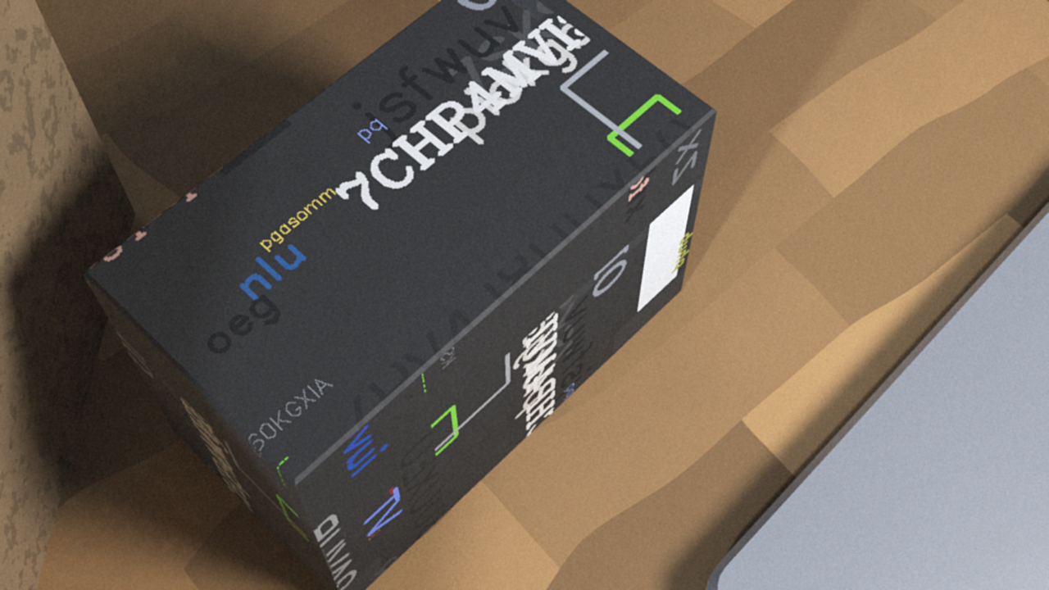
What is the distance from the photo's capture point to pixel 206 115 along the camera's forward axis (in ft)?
1.272

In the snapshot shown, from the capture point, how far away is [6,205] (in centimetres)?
28.8

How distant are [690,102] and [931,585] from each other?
0.404ft

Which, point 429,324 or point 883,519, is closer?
point 429,324

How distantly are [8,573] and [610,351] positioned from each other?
0.500 ft

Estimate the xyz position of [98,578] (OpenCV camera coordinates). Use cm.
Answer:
(-10.2, 6.8, 32.0)

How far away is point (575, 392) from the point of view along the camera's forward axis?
34.4 cm

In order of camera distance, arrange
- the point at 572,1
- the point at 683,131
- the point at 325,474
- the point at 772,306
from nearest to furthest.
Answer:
the point at 325,474, the point at 683,131, the point at 772,306, the point at 572,1

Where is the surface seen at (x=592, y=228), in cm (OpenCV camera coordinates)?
(1.4, -1.4, 27.8)

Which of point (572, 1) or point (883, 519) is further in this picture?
point (572, 1)

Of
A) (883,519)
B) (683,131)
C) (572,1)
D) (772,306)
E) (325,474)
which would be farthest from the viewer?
(572,1)

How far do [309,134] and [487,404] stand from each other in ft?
0.232

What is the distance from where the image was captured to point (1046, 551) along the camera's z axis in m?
0.310

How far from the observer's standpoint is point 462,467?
1.030 ft

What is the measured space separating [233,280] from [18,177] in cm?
6.3

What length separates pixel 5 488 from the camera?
11.72 inches

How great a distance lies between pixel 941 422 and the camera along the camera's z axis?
32.6 cm

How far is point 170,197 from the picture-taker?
374mm

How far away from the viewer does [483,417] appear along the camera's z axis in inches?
11.90

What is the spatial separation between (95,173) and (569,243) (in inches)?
5.36

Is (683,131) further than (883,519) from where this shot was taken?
No

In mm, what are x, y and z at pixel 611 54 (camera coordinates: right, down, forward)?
(19, -53, 296)

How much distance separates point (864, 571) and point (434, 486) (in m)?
0.101
